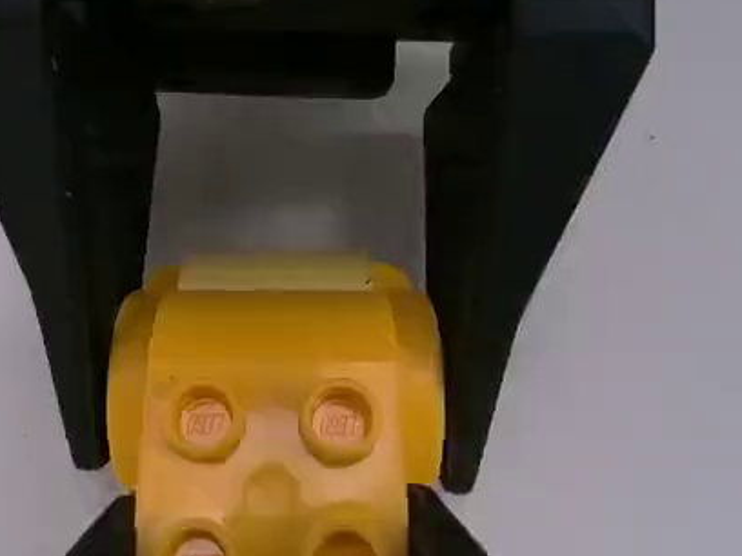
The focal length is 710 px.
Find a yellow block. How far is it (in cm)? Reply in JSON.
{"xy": [277, 406], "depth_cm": 8.7}
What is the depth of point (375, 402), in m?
0.086
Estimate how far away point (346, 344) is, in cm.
9.1
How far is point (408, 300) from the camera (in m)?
0.110
